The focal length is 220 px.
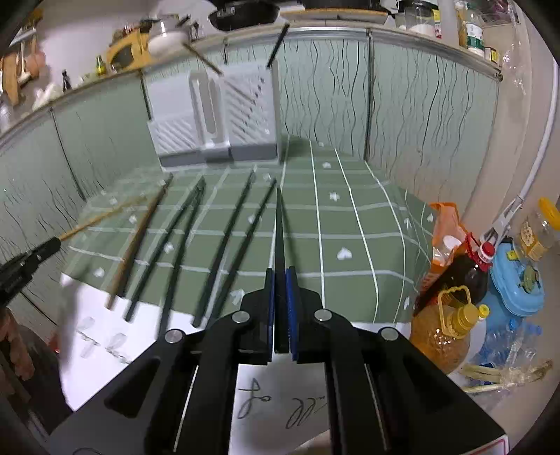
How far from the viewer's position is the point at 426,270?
0.847 feet

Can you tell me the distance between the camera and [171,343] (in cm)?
6.1

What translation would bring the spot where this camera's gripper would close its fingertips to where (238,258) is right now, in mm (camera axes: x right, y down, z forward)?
(-41, -2, 81)

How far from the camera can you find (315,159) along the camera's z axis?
1.222ft

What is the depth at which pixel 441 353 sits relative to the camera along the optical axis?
0.839 ft

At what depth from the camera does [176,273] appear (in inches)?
7.78

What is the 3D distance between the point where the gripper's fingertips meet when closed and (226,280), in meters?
0.081

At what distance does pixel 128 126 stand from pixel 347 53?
0.867m

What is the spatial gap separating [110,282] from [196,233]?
12.5cm

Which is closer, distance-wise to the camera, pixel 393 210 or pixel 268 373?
pixel 268 373

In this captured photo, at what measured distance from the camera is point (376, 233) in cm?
22.2

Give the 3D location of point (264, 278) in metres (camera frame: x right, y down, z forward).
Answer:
(-0.013, 0.050, 0.192)

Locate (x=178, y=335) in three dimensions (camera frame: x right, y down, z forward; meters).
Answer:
(-0.036, 0.041, 0.065)

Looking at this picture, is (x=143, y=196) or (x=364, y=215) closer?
(x=364, y=215)

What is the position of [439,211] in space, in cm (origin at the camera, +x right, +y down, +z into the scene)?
(49.7, -3.9, 52.7)

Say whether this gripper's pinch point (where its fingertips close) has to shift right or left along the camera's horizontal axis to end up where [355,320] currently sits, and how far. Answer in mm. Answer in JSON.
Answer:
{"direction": "right", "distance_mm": 60}

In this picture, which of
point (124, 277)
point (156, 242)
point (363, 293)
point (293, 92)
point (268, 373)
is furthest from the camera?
point (293, 92)

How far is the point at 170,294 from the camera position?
7.03 inches

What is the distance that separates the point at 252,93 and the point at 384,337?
33.0cm

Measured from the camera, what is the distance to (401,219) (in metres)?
0.236

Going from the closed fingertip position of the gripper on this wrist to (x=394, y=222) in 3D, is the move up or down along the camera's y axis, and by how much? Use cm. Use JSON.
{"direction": "up", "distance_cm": 3.8}

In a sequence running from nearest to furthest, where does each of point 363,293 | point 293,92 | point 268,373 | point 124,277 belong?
point 268,373
point 363,293
point 124,277
point 293,92

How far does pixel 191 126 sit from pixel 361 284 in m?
0.343

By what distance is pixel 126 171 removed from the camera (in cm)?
74.0

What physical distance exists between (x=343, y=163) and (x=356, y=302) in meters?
0.265

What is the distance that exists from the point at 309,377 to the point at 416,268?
18.3cm

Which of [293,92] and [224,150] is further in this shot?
[293,92]
